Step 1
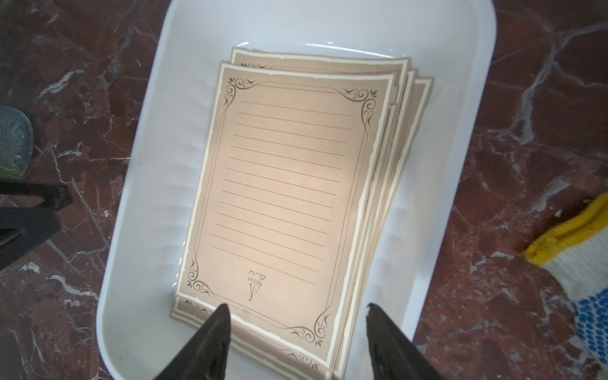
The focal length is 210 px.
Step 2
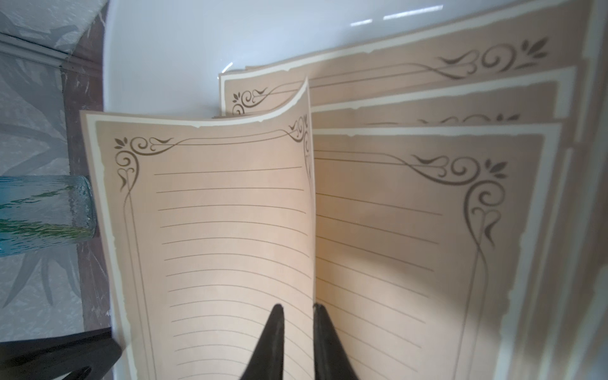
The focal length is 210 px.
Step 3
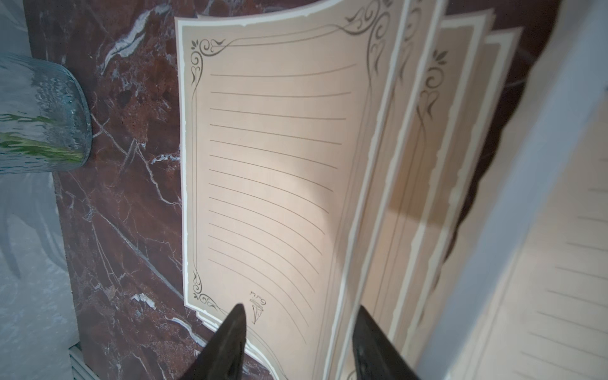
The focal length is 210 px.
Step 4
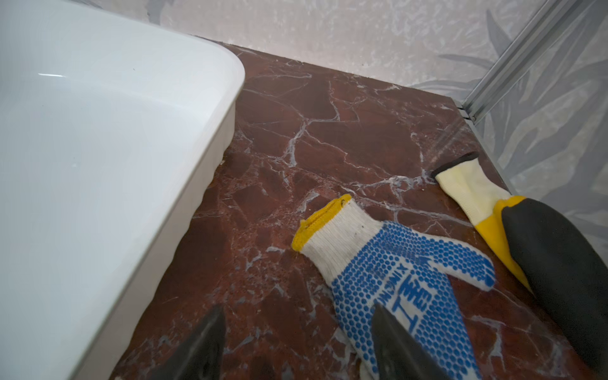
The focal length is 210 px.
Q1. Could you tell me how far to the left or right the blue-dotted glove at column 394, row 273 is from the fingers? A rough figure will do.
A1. From here, 8 cm to the right.

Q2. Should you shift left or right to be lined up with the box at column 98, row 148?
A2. Hmm, left.

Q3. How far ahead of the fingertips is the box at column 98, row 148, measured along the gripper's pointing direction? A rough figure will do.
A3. Close to 12 cm.

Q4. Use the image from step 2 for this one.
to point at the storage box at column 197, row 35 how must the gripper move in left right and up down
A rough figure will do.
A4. Slide 6 cm to the left and 11 cm up.

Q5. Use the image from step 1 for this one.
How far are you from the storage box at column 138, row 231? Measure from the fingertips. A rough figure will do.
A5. I'd put it at 19 cm.

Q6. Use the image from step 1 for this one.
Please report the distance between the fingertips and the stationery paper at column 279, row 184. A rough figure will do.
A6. That's about 14 cm.

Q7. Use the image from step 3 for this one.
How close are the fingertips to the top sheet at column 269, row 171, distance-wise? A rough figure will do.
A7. approx 10 cm

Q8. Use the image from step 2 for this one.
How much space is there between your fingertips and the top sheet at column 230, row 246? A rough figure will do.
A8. 9 cm from the fingertips.

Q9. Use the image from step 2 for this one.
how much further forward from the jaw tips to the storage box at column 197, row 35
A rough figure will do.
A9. 9 cm in the pointing direction.

